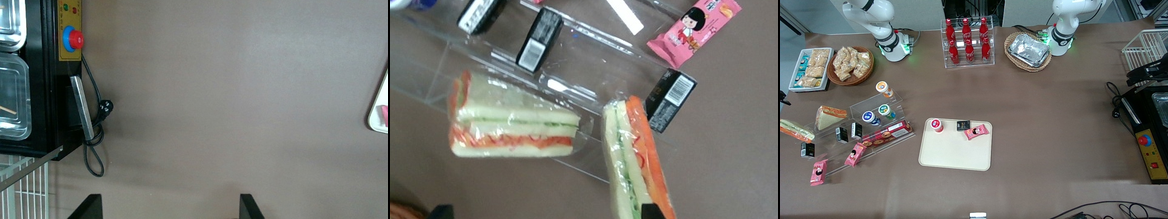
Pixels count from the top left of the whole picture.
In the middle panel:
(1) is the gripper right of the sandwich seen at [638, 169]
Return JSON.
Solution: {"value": false}
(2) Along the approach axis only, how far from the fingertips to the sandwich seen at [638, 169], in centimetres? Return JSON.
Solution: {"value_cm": 15.5}
